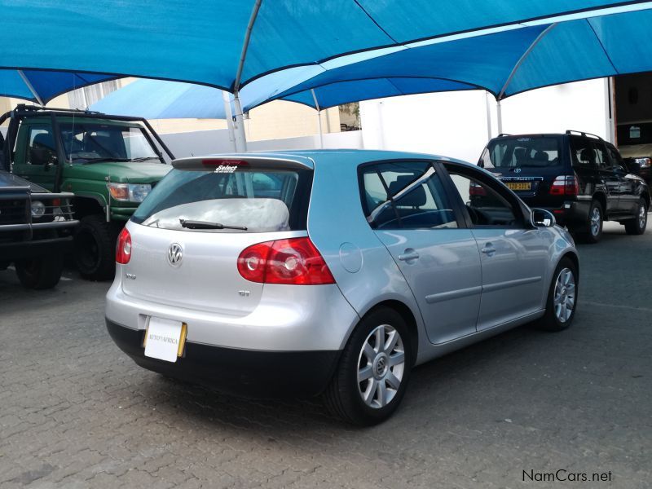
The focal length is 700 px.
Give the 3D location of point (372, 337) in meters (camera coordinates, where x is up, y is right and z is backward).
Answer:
(-0.52, 0.26, -3.92)

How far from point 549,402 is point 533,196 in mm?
7034

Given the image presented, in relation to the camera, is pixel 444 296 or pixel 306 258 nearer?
pixel 306 258

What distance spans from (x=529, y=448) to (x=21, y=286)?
7142 mm

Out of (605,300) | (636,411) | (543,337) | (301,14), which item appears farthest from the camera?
(301,14)

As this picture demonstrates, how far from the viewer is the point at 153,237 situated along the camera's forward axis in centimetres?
407

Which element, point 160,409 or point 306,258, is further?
point 160,409

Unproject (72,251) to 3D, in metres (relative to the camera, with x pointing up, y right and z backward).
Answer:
(-0.09, -3.29, -9.05)

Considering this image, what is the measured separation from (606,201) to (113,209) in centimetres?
805

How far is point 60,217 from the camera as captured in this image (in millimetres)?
7973

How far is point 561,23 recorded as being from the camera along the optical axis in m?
11.7

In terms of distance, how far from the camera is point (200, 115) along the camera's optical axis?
16859 mm

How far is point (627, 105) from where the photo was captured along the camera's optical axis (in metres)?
22.8

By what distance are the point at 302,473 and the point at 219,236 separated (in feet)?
4.29

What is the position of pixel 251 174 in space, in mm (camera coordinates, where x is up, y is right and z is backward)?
(402, -430, -4020)

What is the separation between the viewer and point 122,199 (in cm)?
857

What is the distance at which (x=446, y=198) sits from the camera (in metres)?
4.84

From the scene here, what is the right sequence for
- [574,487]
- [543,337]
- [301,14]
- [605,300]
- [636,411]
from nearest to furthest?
[574,487]
[636,411]
[543,337]
[605,300]
[301,14]

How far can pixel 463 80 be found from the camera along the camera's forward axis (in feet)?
46.0

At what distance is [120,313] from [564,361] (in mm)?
3191

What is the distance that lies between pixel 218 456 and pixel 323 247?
1.22m

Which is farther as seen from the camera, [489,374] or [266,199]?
[489,374]

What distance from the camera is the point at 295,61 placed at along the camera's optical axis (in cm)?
1004
